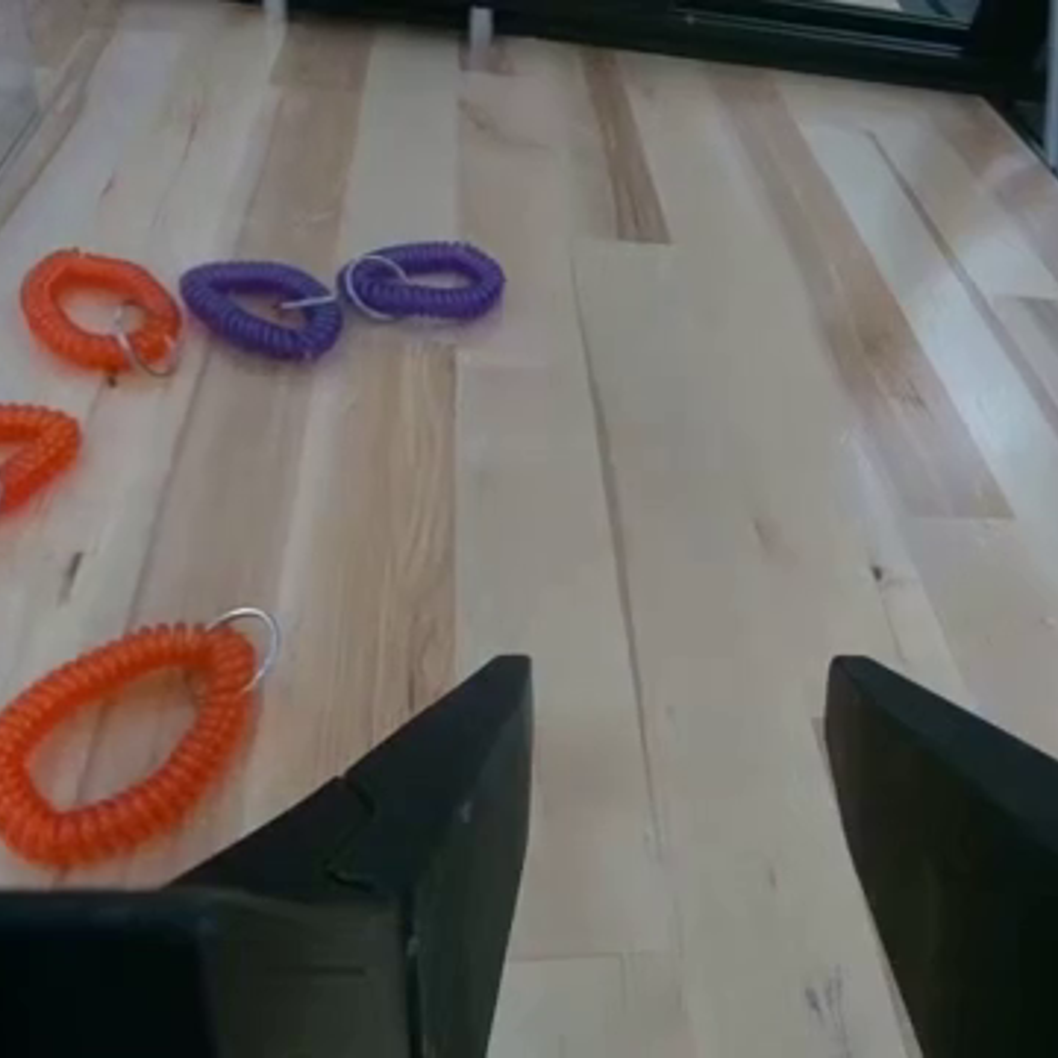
Input: To touch the purple coil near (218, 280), would the camera have to travel farther than the orange keychain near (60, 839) is from it?
Output: yes
Input: Would pulling the orange keychain to the right bring it closer to the centre of the photo?
Output: yes
Input: If the only one of the purple coil and the orange keychain left unmoved is the one nearest the lens, is the purple coil left unmoved?
Output: no
Input: If fog creeps into the image from the bottom edge, which of the orange keychain or the purple coil is swallowed first?
Output: the orange keychain
